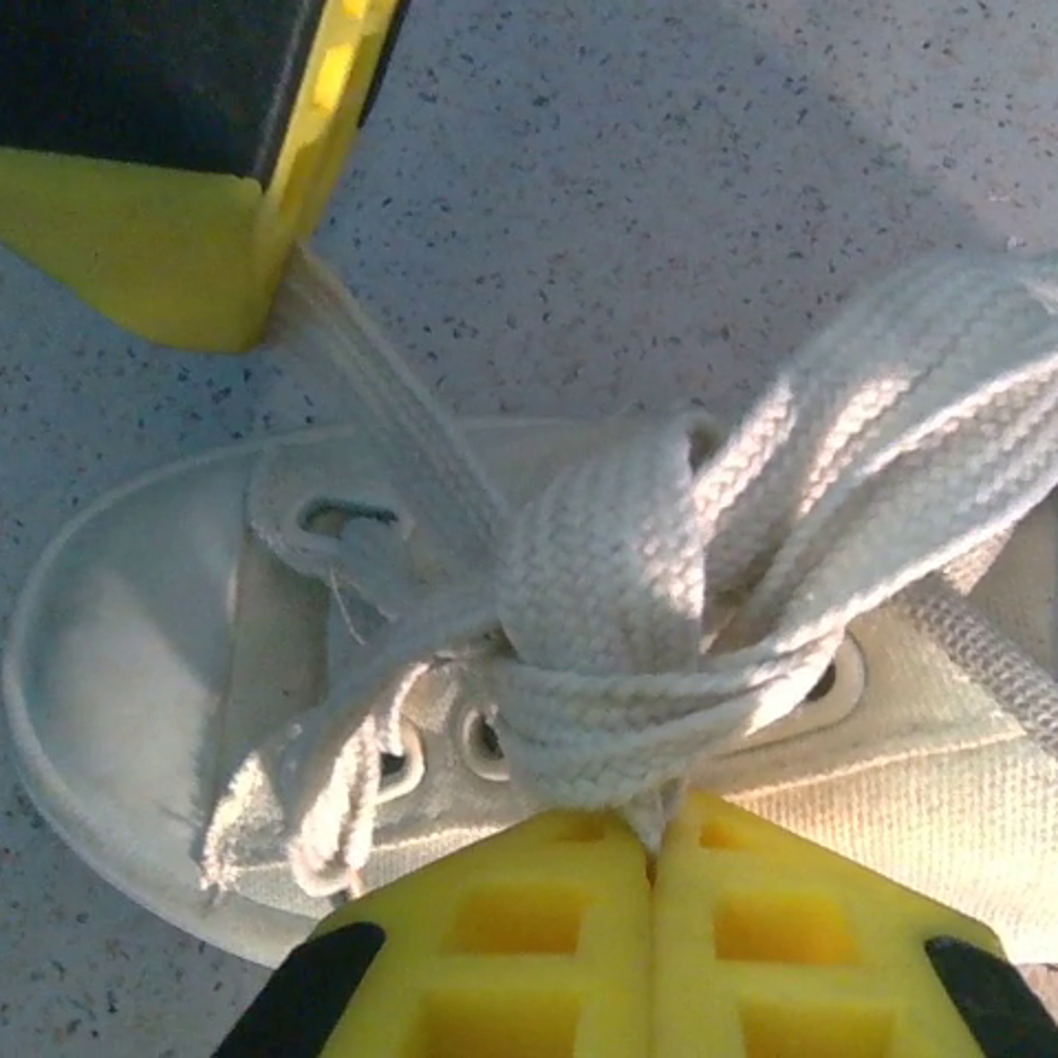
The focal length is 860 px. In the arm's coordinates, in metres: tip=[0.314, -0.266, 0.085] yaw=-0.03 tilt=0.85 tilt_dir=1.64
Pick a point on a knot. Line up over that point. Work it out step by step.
Knot: at (598, 638)
Spot straight below the gripper: (699, 851)
Offset right in the picture ≈ -0.001 m
Offset up in the picture ≈ 0.016 m
Picture right, in the arm's axes = (cos(yaw), sin(yaw)) = (cos(-0.03), sin(-0.03)) = (1.000, -0.030)
Picture up, in the arm's axes = (-sin(yaw), cos(yaw)) = (0.030, 1.000)
Move = offset right × picture right + offset up × picture up = -0.001 × (1.000, -0.030) + 0.016 × (0.030, 1.000) = (-0.001, 0.016) m
Goal = tip + move = (0.314, -0.266) + (-0.001, 0.016) = (0.313, -0.250) m
Distance to move = √((-0.001)² + 0.016²) = 0.016 m
Already lined up (within 0.02 m)? 0.016 < 0.02, so yes
